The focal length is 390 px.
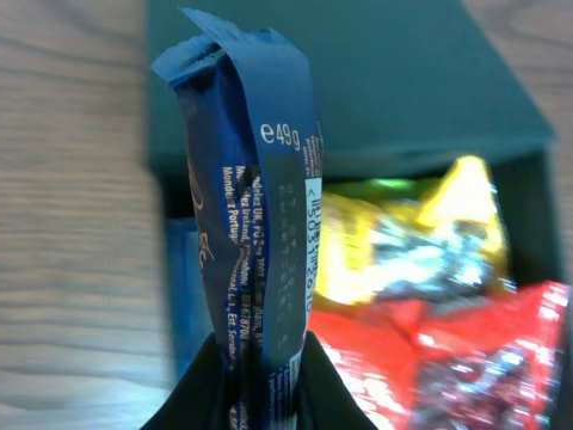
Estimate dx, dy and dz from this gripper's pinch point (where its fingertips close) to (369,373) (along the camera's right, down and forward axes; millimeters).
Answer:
(44, 36, 79)

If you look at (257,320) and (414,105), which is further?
(414,105)

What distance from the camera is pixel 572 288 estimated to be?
0.294 metres

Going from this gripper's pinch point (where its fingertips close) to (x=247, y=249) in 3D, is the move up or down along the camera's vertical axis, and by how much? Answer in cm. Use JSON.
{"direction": "up", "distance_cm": 2.8}

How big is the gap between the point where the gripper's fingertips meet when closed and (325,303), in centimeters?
9.6

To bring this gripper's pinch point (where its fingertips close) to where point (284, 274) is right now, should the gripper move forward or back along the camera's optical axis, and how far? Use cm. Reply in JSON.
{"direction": "back", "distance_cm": 2.9}

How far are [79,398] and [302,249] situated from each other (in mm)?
220

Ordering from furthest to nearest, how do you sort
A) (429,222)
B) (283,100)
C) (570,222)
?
(570,222) > (429,222) > (283,100)

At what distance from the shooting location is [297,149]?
65 mm

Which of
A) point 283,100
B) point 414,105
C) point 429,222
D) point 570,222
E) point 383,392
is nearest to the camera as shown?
point 283,100

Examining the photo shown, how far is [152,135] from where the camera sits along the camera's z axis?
6.42 inches

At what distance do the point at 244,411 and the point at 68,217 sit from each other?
201 mm

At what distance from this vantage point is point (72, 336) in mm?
220

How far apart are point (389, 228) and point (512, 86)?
0.103 meters

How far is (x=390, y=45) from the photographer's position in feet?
0.720

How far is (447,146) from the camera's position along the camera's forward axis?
19.0cm

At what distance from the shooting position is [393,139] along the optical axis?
0.604ft

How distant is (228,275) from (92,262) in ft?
0.634

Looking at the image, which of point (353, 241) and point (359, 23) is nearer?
point (353, 241)

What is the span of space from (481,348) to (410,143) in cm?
10.4

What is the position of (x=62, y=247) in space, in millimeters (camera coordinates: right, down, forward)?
(-134, 20, 223)

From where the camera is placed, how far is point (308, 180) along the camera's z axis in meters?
0.066

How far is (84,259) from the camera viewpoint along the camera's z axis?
225 mm

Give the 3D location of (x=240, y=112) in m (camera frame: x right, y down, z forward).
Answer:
(-0.007, -0.016, 0.060)

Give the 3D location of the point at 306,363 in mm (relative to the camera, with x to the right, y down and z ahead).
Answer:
(4, 29, 75)

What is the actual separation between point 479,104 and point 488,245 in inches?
2.92

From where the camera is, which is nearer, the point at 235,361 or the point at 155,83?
the point at 235,361
